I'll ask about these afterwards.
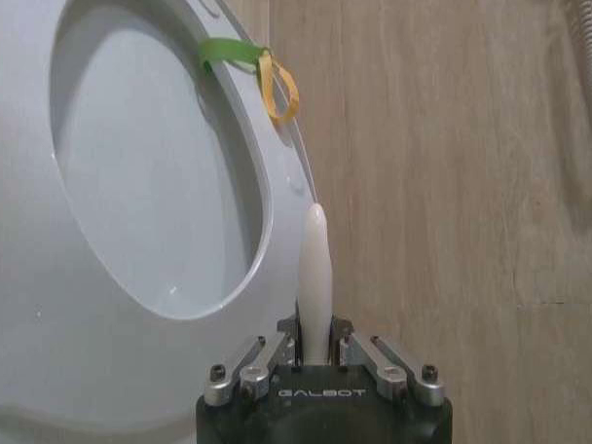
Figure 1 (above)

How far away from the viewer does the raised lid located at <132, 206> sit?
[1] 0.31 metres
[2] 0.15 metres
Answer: [1] 0.31 metres
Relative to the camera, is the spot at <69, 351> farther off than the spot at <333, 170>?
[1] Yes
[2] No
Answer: [2] No
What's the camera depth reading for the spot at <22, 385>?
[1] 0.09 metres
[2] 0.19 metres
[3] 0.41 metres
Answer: [2] 0.19 metres
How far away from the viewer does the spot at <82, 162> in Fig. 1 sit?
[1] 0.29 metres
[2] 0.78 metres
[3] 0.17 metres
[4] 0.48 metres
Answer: [1] 0.29 metres
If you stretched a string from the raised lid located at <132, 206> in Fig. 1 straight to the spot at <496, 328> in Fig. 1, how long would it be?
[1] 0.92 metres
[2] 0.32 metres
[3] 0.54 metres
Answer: [3] 0.54 metres
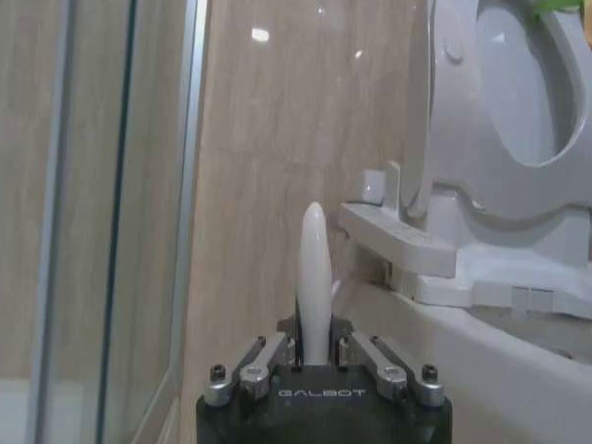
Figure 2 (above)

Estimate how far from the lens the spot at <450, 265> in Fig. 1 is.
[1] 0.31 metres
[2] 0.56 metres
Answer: [2] 0.56 metres
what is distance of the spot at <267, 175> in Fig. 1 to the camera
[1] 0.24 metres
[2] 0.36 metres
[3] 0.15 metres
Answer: [2] 0.36 metres
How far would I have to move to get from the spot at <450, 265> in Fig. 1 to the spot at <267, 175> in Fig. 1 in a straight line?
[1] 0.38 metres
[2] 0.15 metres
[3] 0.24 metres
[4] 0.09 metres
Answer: [1] 0.38 metres
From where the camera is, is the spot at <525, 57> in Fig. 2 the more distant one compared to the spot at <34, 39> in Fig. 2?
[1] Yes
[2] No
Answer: [2] No
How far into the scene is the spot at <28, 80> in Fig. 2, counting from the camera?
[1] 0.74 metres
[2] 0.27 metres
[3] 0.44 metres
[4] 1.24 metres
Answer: [1] 0.74 metres
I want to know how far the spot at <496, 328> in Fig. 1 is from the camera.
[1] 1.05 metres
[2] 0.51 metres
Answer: [2] 0.51 metres
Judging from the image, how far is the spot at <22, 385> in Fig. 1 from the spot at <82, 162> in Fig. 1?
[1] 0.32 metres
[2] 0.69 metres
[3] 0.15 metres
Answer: [3] 0.15 metres
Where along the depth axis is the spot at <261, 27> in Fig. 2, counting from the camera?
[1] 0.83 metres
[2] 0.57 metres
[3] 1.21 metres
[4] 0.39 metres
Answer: [1] 0.83 metres
